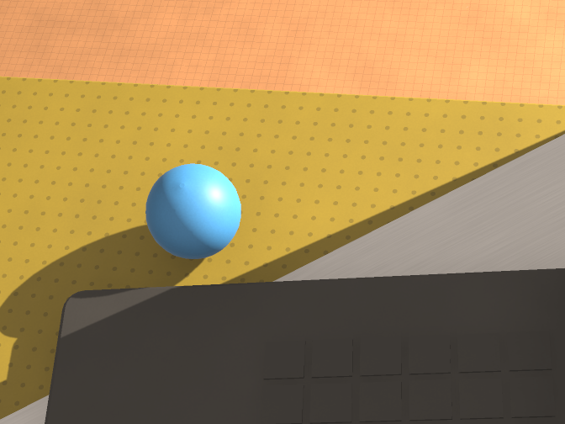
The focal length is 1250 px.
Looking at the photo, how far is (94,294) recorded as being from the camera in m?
0.525

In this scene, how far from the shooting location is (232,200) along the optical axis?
51.9 centimetres

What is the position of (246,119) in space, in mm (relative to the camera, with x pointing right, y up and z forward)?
(-16, 42, 576)

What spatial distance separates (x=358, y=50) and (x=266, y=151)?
995 mm

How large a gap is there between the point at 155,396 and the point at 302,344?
6.1cm

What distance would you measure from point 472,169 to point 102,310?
169 millimetres

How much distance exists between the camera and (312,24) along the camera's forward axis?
157.4 centimetres

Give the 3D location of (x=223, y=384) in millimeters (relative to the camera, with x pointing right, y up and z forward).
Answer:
(-23, -68, 492)

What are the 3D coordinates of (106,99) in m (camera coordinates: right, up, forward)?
(-0.084, 0.054, 0.597)

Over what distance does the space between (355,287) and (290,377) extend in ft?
0.152

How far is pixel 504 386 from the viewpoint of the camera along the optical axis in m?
0.471

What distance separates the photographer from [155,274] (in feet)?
1.772

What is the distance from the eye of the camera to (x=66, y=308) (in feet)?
1.719

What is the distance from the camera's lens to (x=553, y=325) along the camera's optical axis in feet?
1.579

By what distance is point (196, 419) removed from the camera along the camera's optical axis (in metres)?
0.486

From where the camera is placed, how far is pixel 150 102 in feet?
1.941
